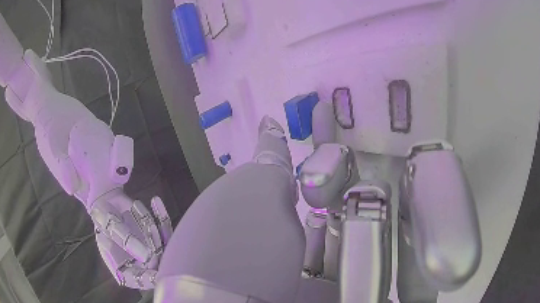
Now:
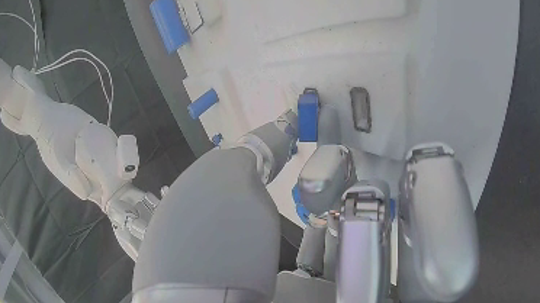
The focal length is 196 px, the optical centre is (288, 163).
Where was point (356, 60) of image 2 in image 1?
[395, 51]
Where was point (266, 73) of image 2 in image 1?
[290, 79]
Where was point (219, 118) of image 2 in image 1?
[230, 134]
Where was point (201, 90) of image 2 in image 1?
[214, 102]
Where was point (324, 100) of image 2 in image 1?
[357, 100]
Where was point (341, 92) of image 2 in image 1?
[378, 88]
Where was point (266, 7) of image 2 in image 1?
[298, 4]
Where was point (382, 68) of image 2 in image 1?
[423, 58]
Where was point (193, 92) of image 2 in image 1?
[205, 105]
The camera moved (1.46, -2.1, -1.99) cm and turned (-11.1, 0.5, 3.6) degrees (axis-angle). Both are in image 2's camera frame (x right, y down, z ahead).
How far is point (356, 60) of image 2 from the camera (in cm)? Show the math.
In image 1: (395, 51)
Lens distortion: too large to triangulate
Estimated depth ≈ 9.5 cm
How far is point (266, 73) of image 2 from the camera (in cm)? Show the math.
In image 1: (290, 79)
Lens distortion: too large to triangulate
Estimated depth ≈ 15.9 cm
